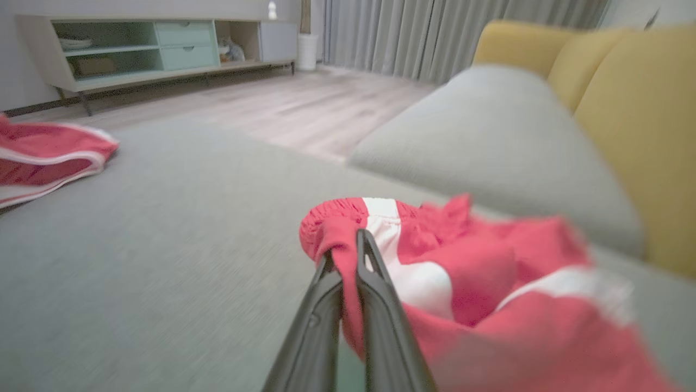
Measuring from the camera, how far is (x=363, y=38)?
335.1 centimetres

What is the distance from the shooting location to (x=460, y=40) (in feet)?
9.58

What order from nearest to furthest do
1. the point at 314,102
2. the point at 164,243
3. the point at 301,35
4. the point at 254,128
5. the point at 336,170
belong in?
the point at 164,243, the point at 336,170, the point at 254,128, the point at 314,102, the point at 301,35

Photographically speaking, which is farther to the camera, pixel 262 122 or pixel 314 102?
pixel 314 102

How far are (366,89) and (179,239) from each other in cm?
268.0

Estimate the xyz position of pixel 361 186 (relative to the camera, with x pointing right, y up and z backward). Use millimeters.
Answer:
(18, 43, -368)

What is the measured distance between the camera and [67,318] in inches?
7.43

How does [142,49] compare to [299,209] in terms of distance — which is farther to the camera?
[142,49]

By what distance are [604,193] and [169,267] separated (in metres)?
0.68

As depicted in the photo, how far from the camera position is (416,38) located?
3.10 m

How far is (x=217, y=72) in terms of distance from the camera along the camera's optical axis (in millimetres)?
2557

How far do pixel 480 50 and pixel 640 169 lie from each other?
224.4 cm

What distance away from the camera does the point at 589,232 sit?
17.13 inches

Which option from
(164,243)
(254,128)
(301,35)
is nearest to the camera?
(164,243)

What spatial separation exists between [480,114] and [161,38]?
6.635 feet

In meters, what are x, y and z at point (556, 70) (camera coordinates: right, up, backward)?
(1.418, 1.005, -1.775)

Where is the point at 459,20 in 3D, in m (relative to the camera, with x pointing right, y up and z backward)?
(1.202, 2.127, -2.841)

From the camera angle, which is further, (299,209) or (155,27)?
(155,27)

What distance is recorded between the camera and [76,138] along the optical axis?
0.34m

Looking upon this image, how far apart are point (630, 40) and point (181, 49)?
94.29 inches

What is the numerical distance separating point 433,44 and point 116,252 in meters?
3.67

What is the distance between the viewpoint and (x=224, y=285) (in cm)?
21.7

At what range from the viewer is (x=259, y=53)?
2.40 m
